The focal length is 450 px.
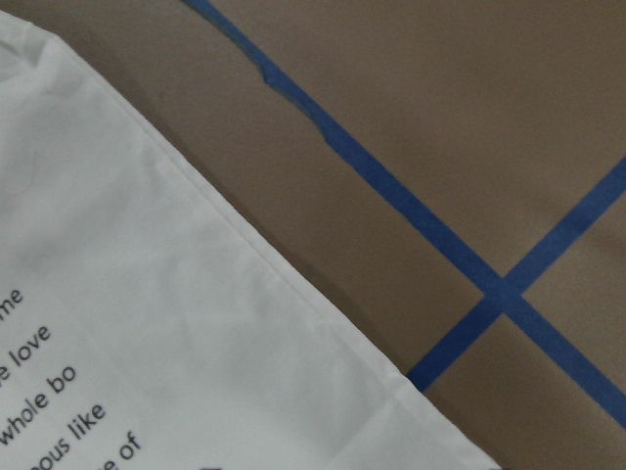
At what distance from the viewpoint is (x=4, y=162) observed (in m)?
0.216

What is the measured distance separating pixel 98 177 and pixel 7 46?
0.263 feet

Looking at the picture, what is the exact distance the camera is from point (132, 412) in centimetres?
19.9

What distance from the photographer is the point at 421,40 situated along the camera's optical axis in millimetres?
200

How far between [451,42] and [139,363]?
0.197 meters

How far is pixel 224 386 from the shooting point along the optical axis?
19.7cm

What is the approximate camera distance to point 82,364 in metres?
0.203

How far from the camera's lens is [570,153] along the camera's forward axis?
19.0 cm

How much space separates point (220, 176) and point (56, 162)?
0.079m

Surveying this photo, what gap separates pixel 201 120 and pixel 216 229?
5.2 centimetres

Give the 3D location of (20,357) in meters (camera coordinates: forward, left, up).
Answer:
(0.206, 0.135, -0.057)

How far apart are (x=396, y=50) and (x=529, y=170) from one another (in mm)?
78

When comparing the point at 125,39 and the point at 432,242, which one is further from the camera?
the point at 125,39

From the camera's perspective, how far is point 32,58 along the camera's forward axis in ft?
0.706

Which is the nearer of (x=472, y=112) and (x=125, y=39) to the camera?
(x=472, y=112)

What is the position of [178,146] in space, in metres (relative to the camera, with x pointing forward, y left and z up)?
(0.212, 0.064, 0.041)

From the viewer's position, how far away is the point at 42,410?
202 millimetres

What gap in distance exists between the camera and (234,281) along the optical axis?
7.90 inches

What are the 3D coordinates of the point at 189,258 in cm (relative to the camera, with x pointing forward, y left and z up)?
(20.4, 5.6, -1.1)

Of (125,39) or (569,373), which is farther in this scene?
(125,39)

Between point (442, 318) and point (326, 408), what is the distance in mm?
62
